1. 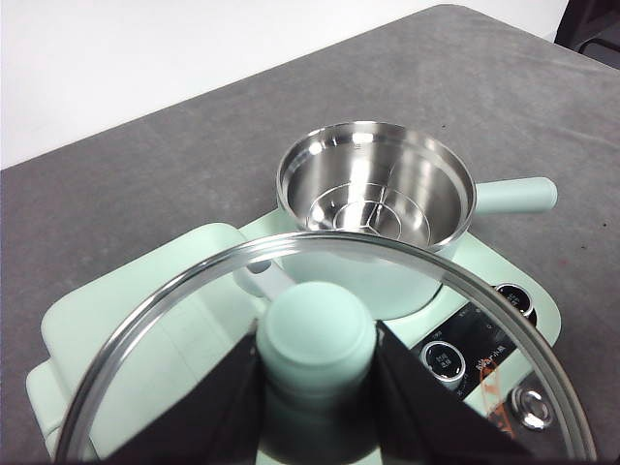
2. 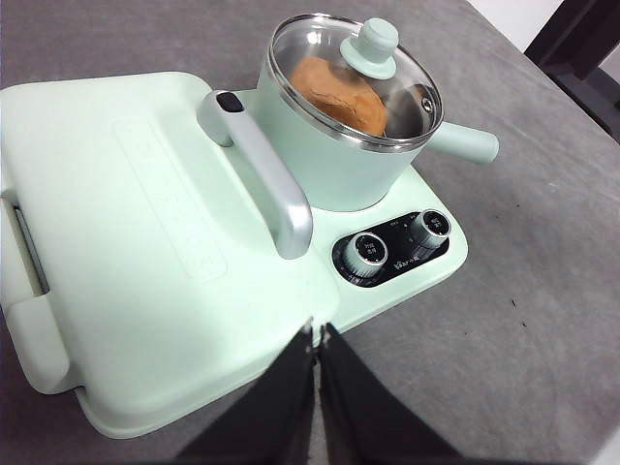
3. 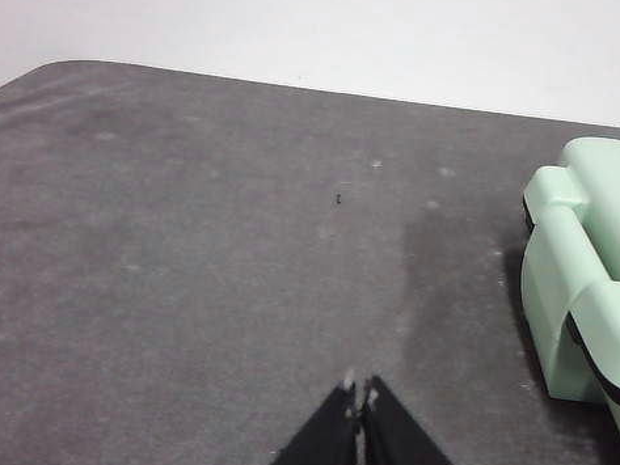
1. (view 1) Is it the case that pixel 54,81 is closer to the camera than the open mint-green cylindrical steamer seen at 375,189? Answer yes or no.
No.
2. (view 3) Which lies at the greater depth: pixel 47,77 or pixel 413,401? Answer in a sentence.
As for pixel 47,77 and pixel 413,401, the farther away is pixel 47,77.
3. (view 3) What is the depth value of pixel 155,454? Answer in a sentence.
The range from the camera to pixel 155,454 is 25.4 centimetres.
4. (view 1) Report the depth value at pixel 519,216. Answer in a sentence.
From the look of it, pixel 519,216 is 52.1 centimetres from the camera.
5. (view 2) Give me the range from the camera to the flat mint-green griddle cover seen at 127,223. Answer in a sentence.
The flat mint-green griddle cover seen at 127,223 has a depth from the camera of 28.5 centimetres.
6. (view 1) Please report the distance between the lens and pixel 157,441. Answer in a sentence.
Measured from the camera, pixel 157,441 is 7.1 centimetres away.
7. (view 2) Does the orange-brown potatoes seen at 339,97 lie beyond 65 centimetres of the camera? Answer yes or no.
No.
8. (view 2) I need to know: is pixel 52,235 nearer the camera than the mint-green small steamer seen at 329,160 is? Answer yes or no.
Yes.
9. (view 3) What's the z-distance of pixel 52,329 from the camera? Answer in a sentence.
Measured from the camera, pixel 52,329 is 31.9 centimetres away.
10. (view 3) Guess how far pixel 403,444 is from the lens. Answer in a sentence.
The depth of pixel 403,444 is 8.8 centimetres.
